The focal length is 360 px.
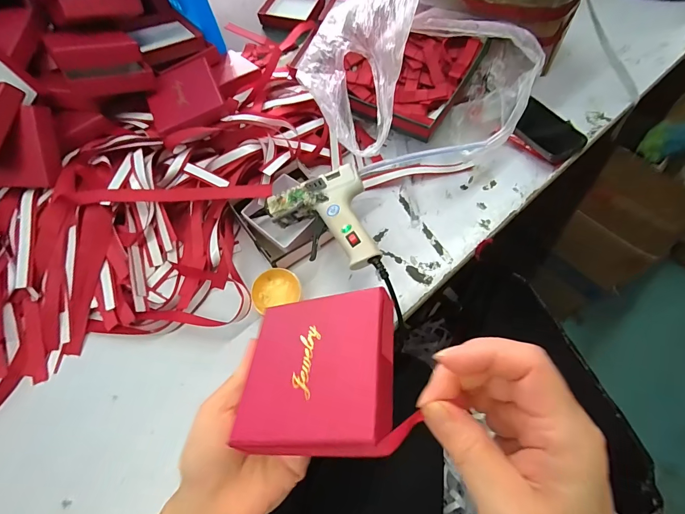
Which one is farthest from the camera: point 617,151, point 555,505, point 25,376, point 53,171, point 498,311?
point 498,311

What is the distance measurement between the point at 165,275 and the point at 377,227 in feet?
0.841

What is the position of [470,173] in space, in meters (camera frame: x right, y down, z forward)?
(0.168, -0.110, 0.462)

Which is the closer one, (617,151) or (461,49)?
(461,49)

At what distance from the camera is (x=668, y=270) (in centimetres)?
113.5

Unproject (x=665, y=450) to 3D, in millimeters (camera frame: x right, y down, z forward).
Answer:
(921, 550, 1018)

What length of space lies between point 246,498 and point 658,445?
133.2cm

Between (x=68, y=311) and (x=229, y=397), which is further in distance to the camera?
(x=68, y=311)

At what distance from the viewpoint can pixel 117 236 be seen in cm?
40.9

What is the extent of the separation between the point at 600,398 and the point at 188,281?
0.679 m

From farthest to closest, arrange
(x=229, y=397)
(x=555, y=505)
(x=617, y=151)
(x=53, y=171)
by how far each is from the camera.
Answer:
1. (x=617, y=151)
2. (x=53, y=171)
3. (x=229, y=397)
4. (x=555, y=505)

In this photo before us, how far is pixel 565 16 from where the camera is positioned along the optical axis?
45.4 centimetres

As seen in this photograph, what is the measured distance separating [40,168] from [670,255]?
1.557 meters

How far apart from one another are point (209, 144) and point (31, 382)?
32.6cm

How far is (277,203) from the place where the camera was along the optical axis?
40.0 centimetres

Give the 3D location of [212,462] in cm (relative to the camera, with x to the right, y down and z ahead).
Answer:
(-7.7, 12.2, 21.7)

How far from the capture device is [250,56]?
0.579 metres

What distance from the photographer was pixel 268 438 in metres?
0.203

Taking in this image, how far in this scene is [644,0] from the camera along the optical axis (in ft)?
1.941

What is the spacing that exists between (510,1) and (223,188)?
1.416ft

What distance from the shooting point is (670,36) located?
551mm

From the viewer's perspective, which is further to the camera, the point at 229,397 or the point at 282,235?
the point at 282,235

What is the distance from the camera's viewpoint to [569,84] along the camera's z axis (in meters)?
0.520
